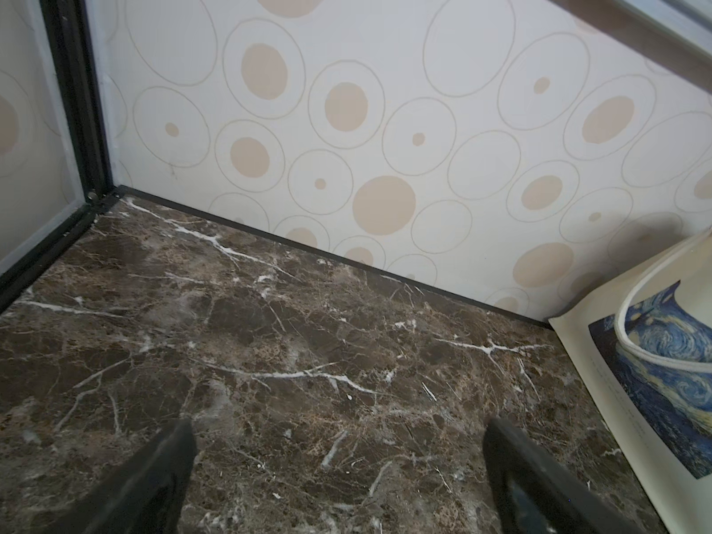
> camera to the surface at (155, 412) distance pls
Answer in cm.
26.6 centimeters
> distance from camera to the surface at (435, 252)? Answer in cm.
56.8 centimeters
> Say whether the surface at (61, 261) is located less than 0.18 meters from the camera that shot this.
No
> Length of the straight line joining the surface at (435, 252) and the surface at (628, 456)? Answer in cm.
39.9 centimeters
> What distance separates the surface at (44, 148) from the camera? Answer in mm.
349 millimeters
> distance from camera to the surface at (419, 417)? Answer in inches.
14.9 inches
